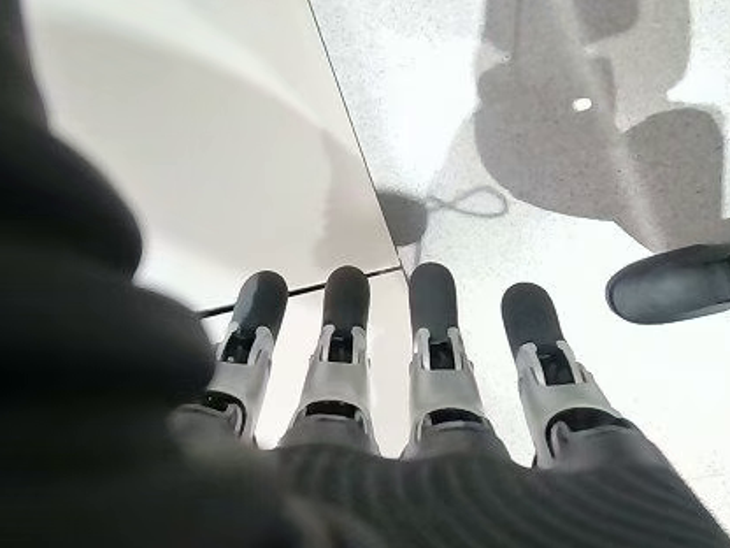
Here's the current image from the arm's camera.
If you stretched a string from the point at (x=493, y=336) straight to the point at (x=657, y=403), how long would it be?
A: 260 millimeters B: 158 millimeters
B

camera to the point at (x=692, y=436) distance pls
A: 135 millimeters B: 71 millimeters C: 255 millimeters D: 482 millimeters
D

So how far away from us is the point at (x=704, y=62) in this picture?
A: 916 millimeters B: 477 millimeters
B

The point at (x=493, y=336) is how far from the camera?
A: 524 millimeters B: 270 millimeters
A

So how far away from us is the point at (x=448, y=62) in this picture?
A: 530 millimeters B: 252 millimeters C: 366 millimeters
A

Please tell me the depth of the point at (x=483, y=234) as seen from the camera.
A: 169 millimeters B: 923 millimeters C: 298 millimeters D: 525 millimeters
D

